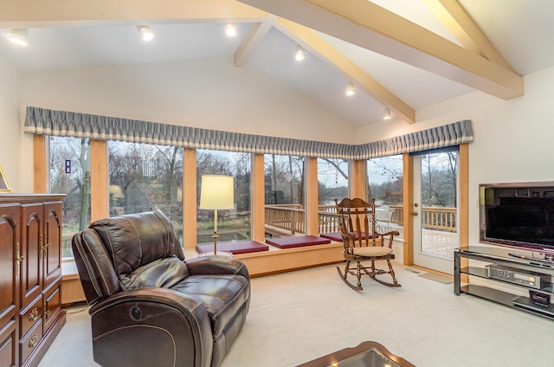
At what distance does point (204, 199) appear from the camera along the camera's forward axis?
2812 millimetres

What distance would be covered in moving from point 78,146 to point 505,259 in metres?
4.82

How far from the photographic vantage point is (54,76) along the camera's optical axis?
2.94 m

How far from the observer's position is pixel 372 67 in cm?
353

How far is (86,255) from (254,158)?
9.29 ft

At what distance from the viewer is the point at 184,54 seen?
11.4 feet

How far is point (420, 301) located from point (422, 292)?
31 cm

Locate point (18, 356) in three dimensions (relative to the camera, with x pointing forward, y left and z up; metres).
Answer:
(1.57, 1.53, -1.02)

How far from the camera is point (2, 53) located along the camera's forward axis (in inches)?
94.7

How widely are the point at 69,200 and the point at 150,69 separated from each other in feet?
6.16

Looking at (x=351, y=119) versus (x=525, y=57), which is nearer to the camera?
(x=525, y=57)

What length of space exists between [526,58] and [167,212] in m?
4.47

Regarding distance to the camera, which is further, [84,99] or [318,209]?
[318,209]

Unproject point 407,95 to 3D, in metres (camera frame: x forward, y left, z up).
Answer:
(3.83, -1.88, 1.27)

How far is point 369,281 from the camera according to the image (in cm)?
346

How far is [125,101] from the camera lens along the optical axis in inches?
130

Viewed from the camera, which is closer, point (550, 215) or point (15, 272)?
point (15, 272)

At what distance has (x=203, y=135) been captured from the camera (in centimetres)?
372

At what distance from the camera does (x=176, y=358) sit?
1.50 m

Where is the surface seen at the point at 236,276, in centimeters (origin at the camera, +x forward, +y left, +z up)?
(228, 35, -80)

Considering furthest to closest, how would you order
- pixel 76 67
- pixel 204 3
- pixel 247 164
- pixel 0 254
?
pixel 247 164, pixel 76 67, pixel 204 3, pixel 0 254

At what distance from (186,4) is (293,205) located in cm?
324

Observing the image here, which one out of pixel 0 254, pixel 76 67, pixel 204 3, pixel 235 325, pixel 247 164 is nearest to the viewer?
pixel 0 254
